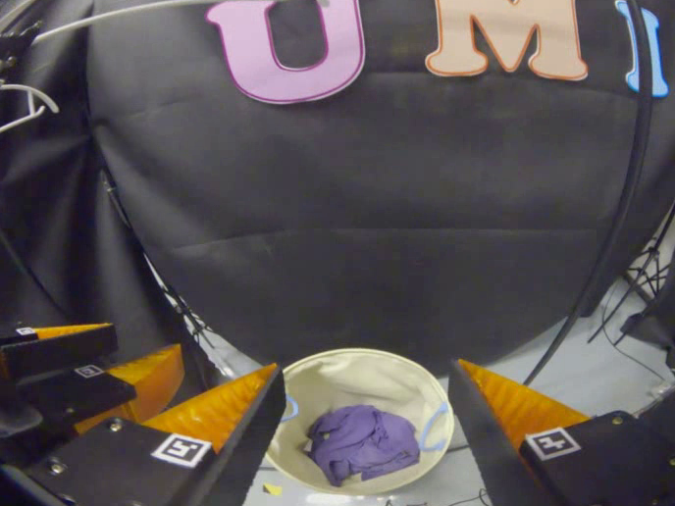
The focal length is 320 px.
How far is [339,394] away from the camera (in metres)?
0.743

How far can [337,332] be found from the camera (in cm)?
84.5

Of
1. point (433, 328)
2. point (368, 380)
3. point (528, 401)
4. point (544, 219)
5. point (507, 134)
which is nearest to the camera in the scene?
point (528, 401)

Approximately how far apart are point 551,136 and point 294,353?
36.88 inches

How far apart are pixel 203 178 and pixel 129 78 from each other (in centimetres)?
31.5

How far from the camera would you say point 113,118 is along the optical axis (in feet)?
1.529

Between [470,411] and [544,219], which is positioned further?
[544,219]

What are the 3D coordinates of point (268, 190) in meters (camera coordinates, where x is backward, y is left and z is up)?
(-0.605, 0.140, 0.140)

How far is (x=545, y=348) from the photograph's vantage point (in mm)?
1025

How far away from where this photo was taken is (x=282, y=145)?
0.553m

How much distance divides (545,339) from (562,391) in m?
0.275

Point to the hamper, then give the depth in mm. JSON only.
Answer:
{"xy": [361, 374], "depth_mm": 697}

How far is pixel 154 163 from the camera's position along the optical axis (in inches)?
20.44

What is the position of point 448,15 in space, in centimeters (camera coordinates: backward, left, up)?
(-34.6, -17.2, 44.5)

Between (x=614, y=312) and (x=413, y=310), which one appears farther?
(x=614, y=312)

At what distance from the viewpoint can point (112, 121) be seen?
468 mm

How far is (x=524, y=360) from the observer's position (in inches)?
40.19

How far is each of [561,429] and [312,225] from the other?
0.607 metres
